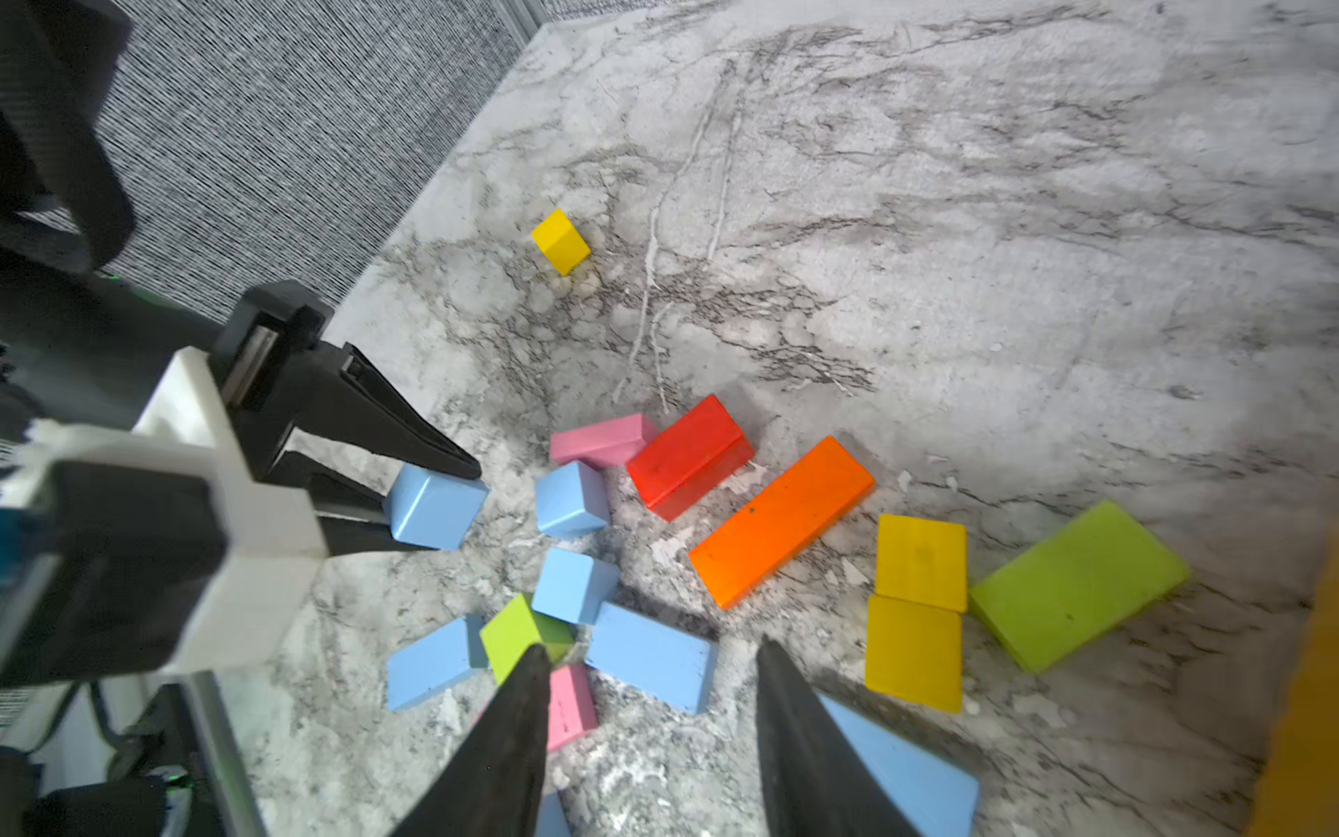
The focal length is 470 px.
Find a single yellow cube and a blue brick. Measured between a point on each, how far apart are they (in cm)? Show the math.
Single yellow cube: pixel (560, 241), depth ≈ 37.0 cm
Blue brick: pixel (653, 656), depth ≈ 22.1 cm
Gap in the image plane ≈ 24.2 cm
Depth gap = 37.0 - 22.1 = 14.9 cm
Distance = √(gap in the image plane² + depth gap²) = √(24.2² + 14.9²) = 28.4 cm
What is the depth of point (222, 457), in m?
0.114
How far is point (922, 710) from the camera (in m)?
0.185
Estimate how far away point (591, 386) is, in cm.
33.0
